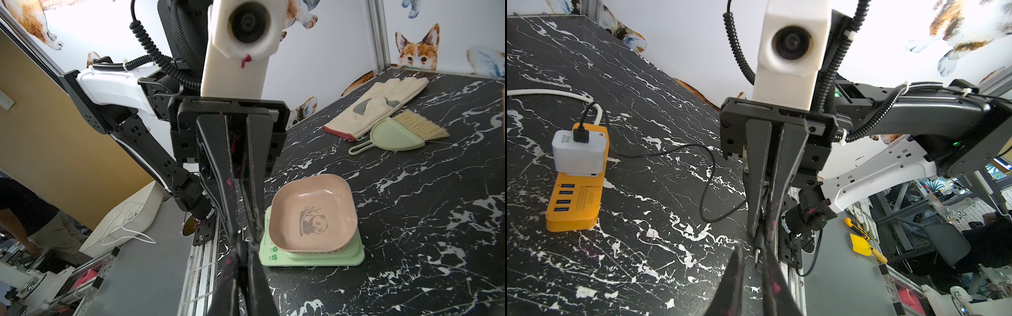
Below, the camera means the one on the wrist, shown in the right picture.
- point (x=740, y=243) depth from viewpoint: 377 mm
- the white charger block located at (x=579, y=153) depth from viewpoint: 232 mm
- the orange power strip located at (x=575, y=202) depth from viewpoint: 235 mm
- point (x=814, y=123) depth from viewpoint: 146 mm
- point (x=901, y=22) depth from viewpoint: 449 mm
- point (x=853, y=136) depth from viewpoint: 218 mm
